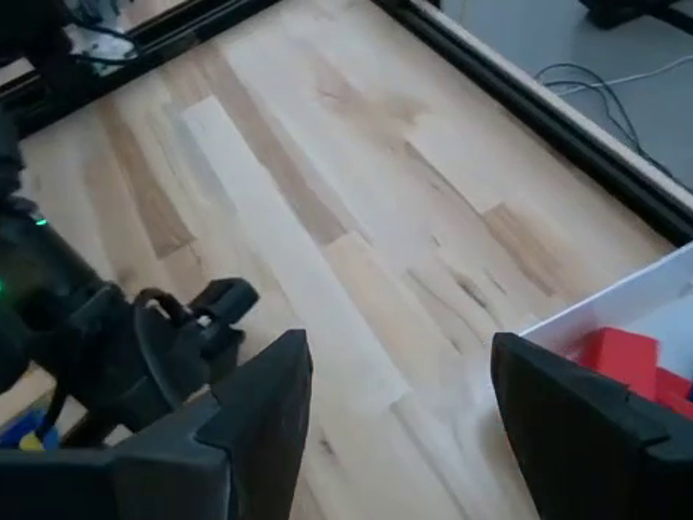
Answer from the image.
Sideways adjustment for the white tray @ (649, 296)? Use a full sentence. -> To line the gripper up with the white tray @ (649, 296), it needs to move 17.7 cm right.
Approach-axis distance from fingertips to the white tray @ (649, 296), please. Use a full sentence. -> The approach depth from the fingertips to the white tray @ (649, 296) is about 18.8 cm.
